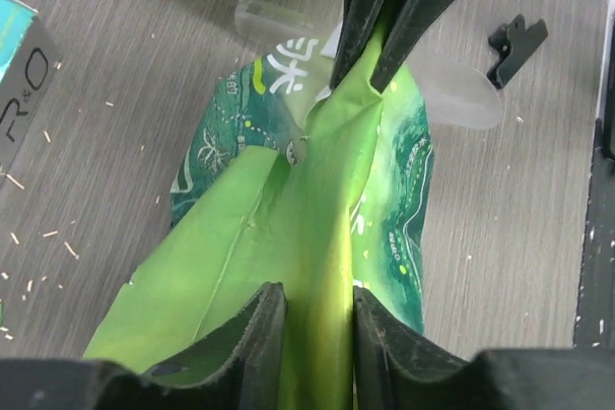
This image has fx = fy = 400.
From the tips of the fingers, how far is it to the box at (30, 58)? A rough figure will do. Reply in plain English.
Measured from the fingertips, the box at (30, 58) is 25 cm away.
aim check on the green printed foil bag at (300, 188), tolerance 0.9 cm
No
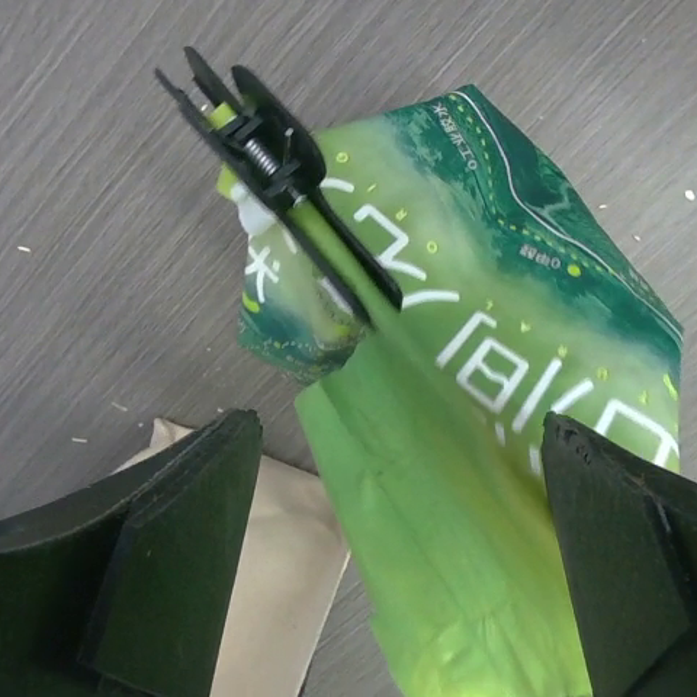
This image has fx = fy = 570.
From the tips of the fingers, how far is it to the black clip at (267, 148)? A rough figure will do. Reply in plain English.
Measured from the fingertips, the black clip at (267, 148) is 8 cm away.
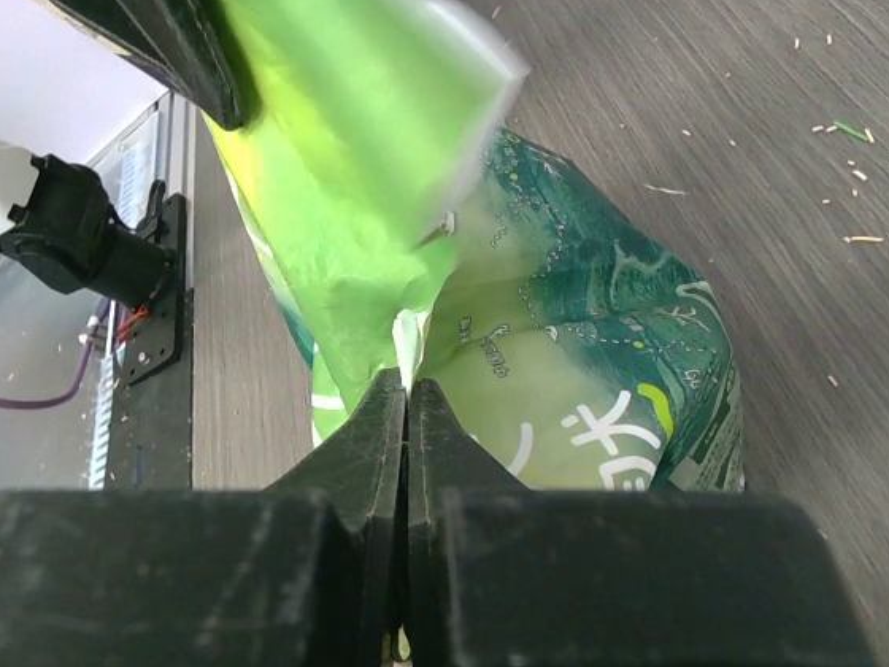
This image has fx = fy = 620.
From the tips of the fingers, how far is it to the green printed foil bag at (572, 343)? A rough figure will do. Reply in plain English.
Measured from the fingertips, the green printed foil bag at (572, 343) is 5 cm away.
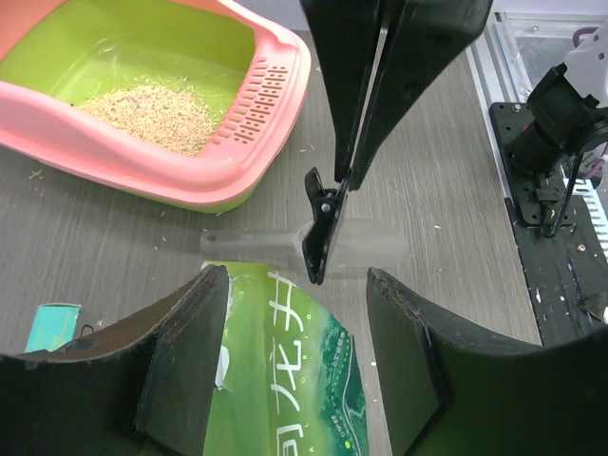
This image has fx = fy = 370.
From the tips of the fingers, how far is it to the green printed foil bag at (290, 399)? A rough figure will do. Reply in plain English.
Measured from the fingertips, the green printed foil bag at (290, 399) is 11 cm away.
